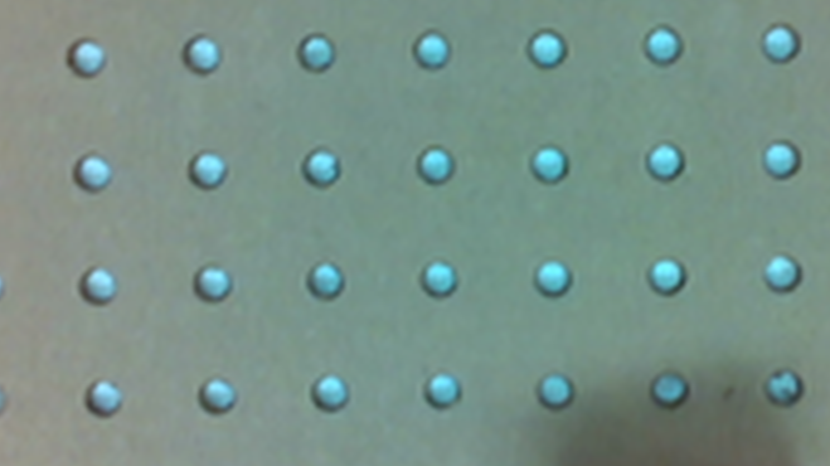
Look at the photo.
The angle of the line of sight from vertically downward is 9°.
